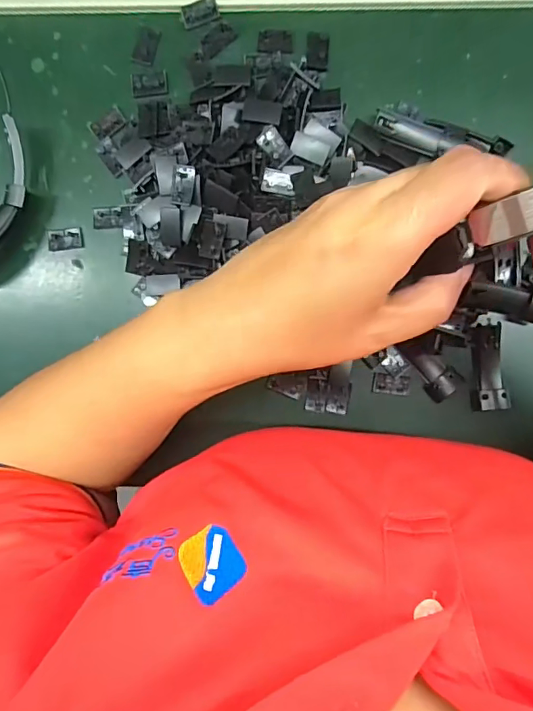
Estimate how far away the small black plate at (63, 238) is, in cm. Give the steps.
Opposite edges: (47, 242), (83, 237)
Physical size ≈ 2.7 cm
Apparent size = √((83 - 47)² + (242 - 237)²) = 36 px
Focal length ≈ 480 px
Depth = focal length × physical size / apparent size = 480 × 2.7 / 36 = 36.0 cm
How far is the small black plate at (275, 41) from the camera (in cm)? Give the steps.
Opposite edges: (257, 41), (293, 41)
Physical size ≈ 2.5 cm
Apparent size = 293 - 257 = 36 px
Depth = focal length × physical size / apparent size = 480 × 2.5 / 36 = 33.3 cm
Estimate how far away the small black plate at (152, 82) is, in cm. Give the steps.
Opposite edges: (131, 86), (168, 82)
Physical size ≈ 2.6 cm
Apparent size = √((168 - 131)² + (86 - 82)²) = 37 px
Depth = focal length × physical size / apparent size = 480 × 2.6 / 37 = 33.7 cm
